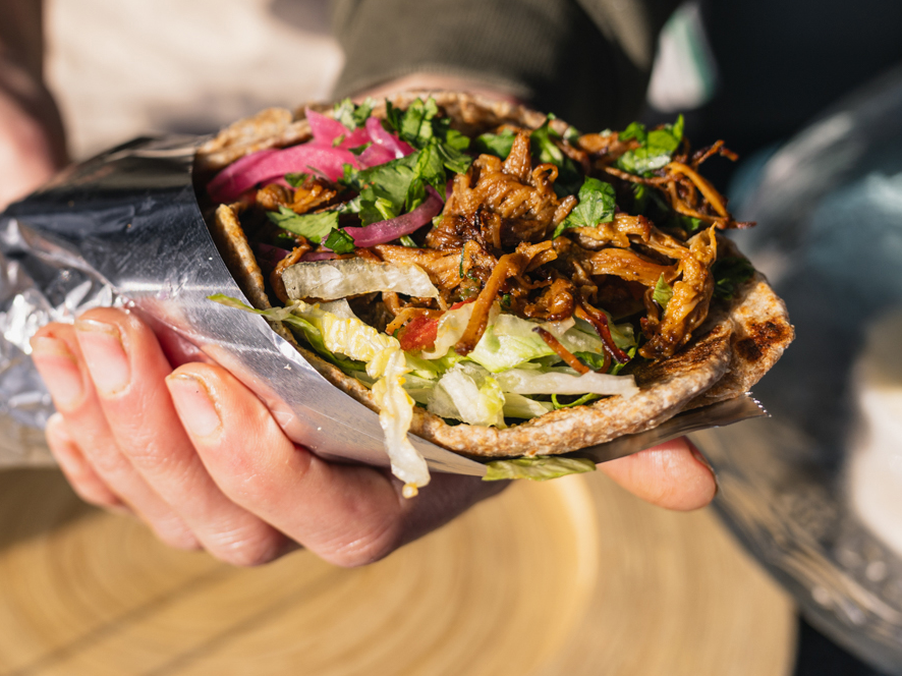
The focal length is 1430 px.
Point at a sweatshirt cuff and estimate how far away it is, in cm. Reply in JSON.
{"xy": [489, 37], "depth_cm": 36.9}
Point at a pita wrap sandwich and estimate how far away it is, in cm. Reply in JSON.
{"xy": [492, 274], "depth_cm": 28.2}
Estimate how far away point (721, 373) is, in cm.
28.4
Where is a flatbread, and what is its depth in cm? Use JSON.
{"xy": [555, 431], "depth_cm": 27.4}
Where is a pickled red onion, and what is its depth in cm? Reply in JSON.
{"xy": [311, 157], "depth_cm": 31.9}
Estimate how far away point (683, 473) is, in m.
0.291
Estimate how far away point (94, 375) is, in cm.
29.5
